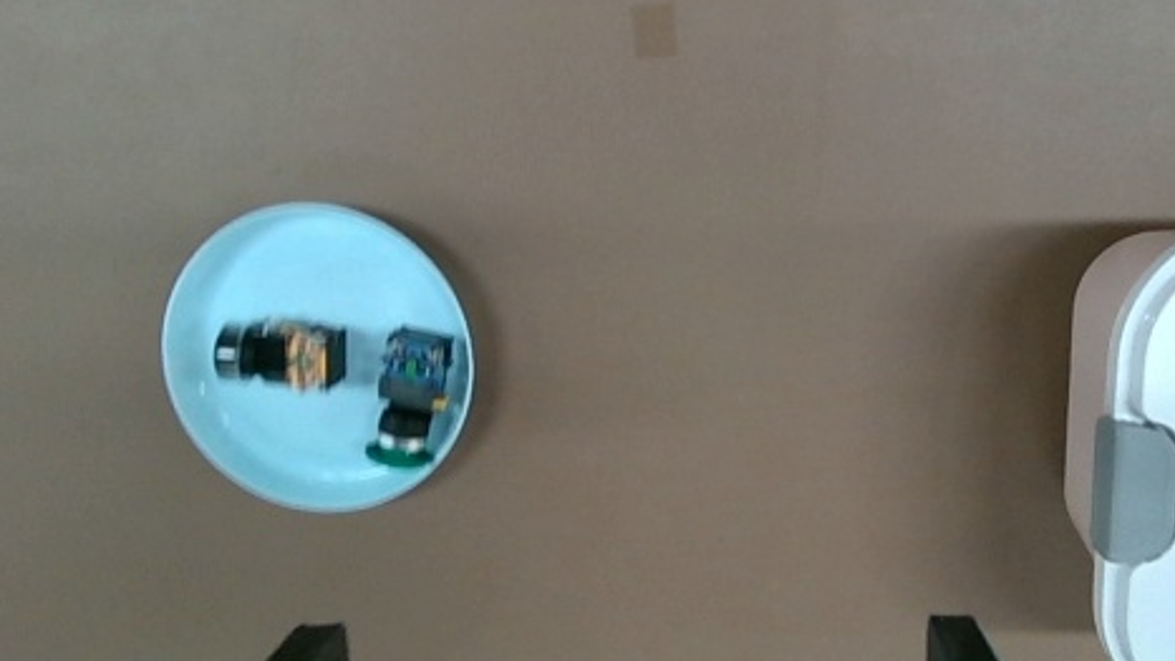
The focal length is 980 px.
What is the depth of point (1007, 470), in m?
0.588
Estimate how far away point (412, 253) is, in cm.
56.3
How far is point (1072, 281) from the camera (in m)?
0.566
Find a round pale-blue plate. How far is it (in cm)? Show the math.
Position in the image: (321, 263)
Opposite edges: (162, 358), (472, 358)
Apparent size = 472 - 162 = 310 px
Real size ~ 18.4 cm
Depth = focal length * real size / apparent size = 980 * 18.4 / 310 = 58.2 cm
